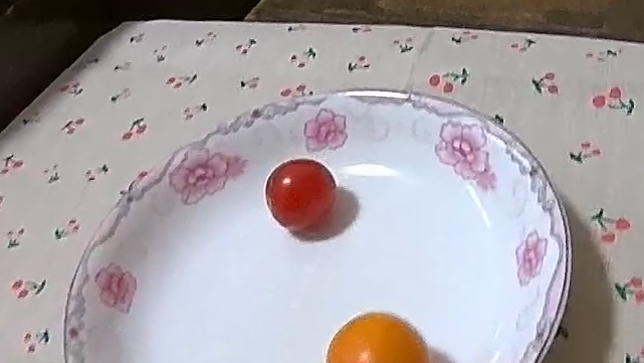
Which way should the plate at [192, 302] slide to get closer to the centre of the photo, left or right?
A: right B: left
A

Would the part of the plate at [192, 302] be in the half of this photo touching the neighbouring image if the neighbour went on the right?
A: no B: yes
A

